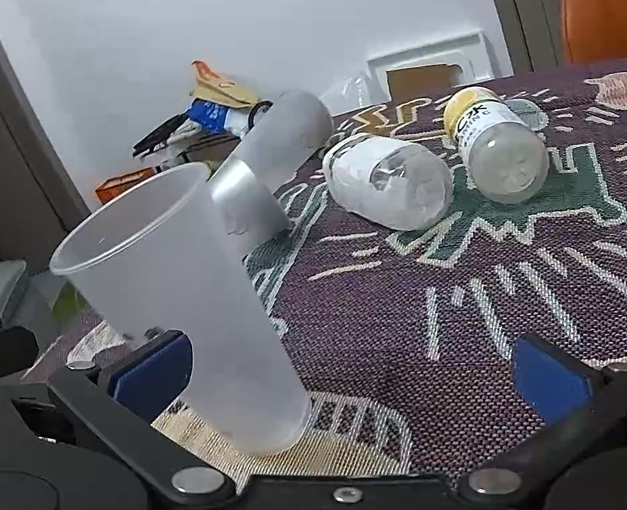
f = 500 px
Prompt: From where this photo was taken, how far away is the spot at x=264, y=341, in centimeters?
Response: 24.4 cm

Prompt: Which has the lower depth value, the spot at x=588, y=74 or the spot at x=140, y=49?
Response: the spot at x=588, y=74

Prompt: How far does the spot at x=552, y=45 lie from the point of view of this shot, in centimeters?
Response: 149.8 cm

Prompt: Depth check: is the spot at x=64, y=414 in front of the spot at x=289, y=135 from the camera's point of view?
Response: yes

Prompt: If I'm looking through this camera, how far away is the spot at x=369, y=1, in centimeters?
Response: 167.4 cm

Prompt: Find the real distance, not the image one, between the spot at x=552, y=45 and the spot at x=369, y=1. Measure in centimeters.
Response: 68.3 cm

